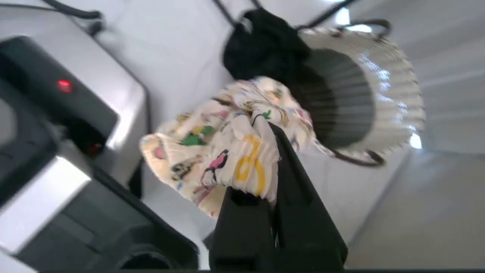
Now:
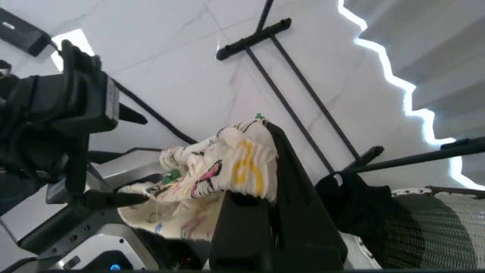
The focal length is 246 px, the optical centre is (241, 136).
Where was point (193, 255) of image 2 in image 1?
[95, 132]
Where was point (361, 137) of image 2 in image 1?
[282, 18]
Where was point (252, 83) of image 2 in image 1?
out of view
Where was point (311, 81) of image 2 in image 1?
out of view
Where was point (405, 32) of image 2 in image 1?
out of view
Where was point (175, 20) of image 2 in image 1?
out of view
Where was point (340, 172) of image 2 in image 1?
[247, 13]
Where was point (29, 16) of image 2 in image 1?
out of view
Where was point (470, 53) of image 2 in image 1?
out of view
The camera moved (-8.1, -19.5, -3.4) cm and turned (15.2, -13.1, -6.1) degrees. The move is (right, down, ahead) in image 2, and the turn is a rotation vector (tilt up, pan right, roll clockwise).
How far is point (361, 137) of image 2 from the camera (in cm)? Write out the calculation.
In image 1: (282, 18)
Lens distortion: small
Without the rotation = (282, 18) rotated by (-15.2, 13.1, 6.1) degrees = (346, 93)
Parallax in y = 93 - 137 = -44 px
Pixels from centre = 93 - 136 = -43 px
Depth = (focal length * move down - pixels from centre * move ahead) / parallax = (246 * (-19.5) - (-43) * (-3.4)) / (-44) = (-4797 - 146.2) / (-44) = -4943.2 / (-44) = 112.3 cm
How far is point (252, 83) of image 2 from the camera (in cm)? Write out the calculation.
In image 1: out of view, so can't triangulate
Depth by eye ~ 106.7 cm
